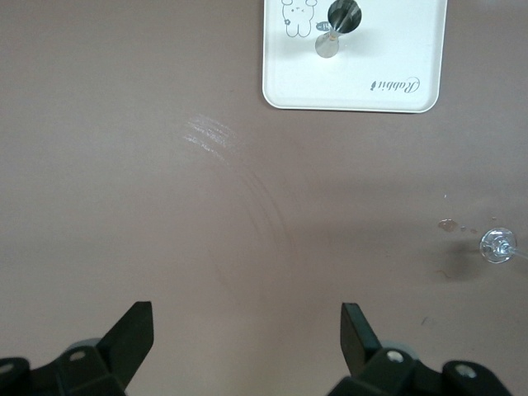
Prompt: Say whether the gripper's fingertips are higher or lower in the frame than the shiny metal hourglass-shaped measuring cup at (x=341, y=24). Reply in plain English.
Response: The gripper's fingertips are lower in the frame.

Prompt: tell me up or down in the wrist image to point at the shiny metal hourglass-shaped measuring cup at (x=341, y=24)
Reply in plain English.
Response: Up in the wrist-cam view.

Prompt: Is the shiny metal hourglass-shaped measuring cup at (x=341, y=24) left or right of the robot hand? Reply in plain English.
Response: I'm going with right.

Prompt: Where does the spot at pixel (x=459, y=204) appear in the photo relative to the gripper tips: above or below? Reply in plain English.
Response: The spot at pixel (x=459, y=204) appears above the gripper tips in the photo.

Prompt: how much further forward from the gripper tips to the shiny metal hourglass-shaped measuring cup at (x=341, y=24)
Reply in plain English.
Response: About 11.7 in, forward only.

